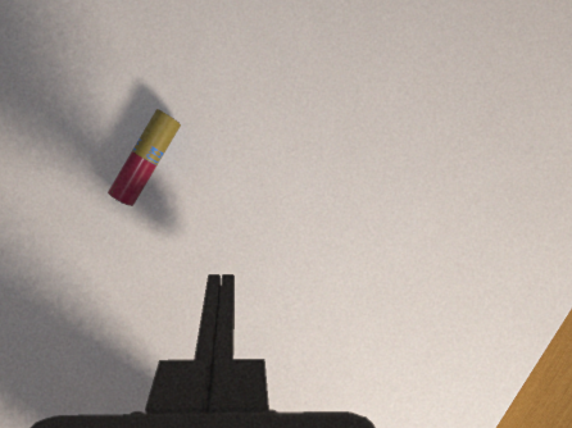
**Question:** For the next grasp on the battery at [144, 158], shift left or shift right?
**Answer:** left

**Question:** What move do the gripper fingers need, in their own frame, to reach the point at [455, 86] (cm)? A rough figure will do. Use signs: + is right and down and forward.
**Answer:** +14, -9, +8

**Question:** How far is the point at [390, 292] displaced sideways from the gripper fingers (cm)? A rough figure will do. Count right as positive.
**Answer:** +11

**Question:** Please report the left/right offset of the point at [489, 385] from the gripper. Measure in cm. A rough figure will do. Positive means right.
**Answer:** +19

**Question:** What is the remaining forward travel for the fingers to reach the battery at [144, 158] (cm)? A rough figure will do.
**Answer:** 3

**Question:** Would the point at [390, 292] remain out ahead of the end effector after it moves 8 centimeters forward? Answer yes or no.
**Answer:** no

